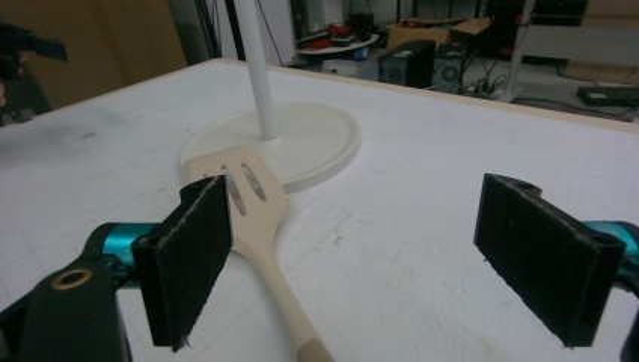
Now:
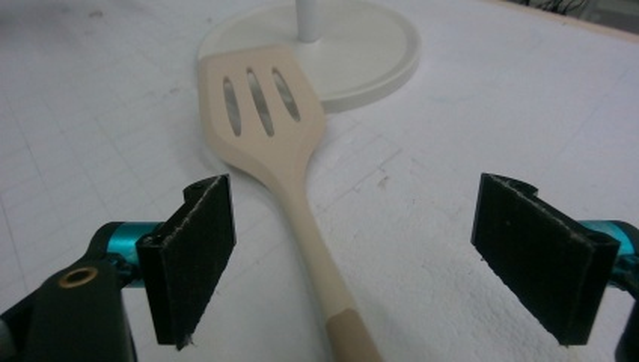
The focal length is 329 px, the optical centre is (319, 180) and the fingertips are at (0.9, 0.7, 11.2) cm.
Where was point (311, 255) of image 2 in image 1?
[283, 304]
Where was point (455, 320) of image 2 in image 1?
[399, 338]
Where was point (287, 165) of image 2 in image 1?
[258, 236]
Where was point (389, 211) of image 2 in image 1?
[343, 263]
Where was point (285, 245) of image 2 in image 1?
[261, 300]
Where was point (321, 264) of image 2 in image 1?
[291, 310]
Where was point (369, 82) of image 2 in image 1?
[321, 165]
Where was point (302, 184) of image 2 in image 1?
[272, 250]
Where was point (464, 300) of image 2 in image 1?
[406, 322]
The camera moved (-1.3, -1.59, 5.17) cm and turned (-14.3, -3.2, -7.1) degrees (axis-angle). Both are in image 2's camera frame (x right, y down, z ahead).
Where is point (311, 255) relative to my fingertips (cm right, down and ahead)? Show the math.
Match in image 1: (283, 304)
Lens distortion: small
Corrected for the turn = (283, 304) rotated by (14.3, 3.2, 7.1) degrees = (294, 213)
Parallax in y = 213 - 255 = -42 px
Pixels from centre = 213 - 180 = 33 px
Depth = (focal length × move down - pixels from centre × move ahead) / parallax = (329 × (-1.59) - 33 × 5.17) / (-42) = (-523.11 - 170.61) / (-42) = -693.72 / (-42) = 16.5 cm
Right of the camera = (x - centre x) × depth / focal length = (311 - 319) × 16.5 / 329 = -0.4 cm
Down from the camera = (y - centre y) × depth / focal length = (255 - 180) × 16.5 / 329 = 3.8 cm
From the fingertips = (right, down, depth) - fingertips = (-0.4, 3.8, 16.5) - (0.9, 0.7, 11.2) = (-1.3, 3.1, 5.3) cm
Would closing now pinch that exact spot? no
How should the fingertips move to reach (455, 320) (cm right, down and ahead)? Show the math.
Match in image 1: (399, 338)
Lens distortion: small
Corrected for the turn = (399, 338) rotated by (14.3, 3.2, 7.1) degrees = (397, 256)
Parallax in y = 256 - 320 = -64 px
Pixels from centre = 256 - 180 = 76 px
Depth = (focal length × move down - pixels from centre × move ahead) / parallax = (329 × (-1.59) - 76 × 5.17) / (-64) = (-523.11 - 392.92) / (-64) = -916.03 / (-64) = 14.3 cm
Right of the camera = (x - centre x) × depth / focal length = (455 - 319) × 14.3 / 329 = 5.9 cm
Down from the camera = (y - centre y) × depth / focal length = (320 - 180) × 14.3 / 329 = 6.1 cm
From the fingertips = (right, down, depth) - fingertips = (5.9, 6.1, 14.3) - (0.9, 0.7, 11.2) = (5.0, 5.4, 3.1) cm
Would closing now pinch that exact spot? no
